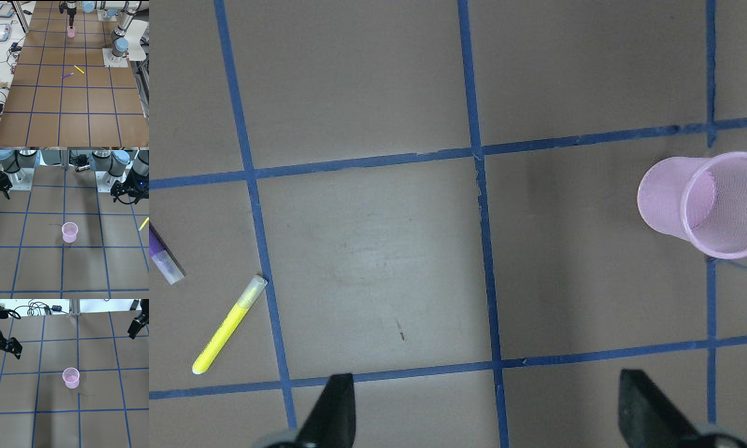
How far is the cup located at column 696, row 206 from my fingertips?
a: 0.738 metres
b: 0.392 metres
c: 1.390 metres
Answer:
b: 0.392 metres
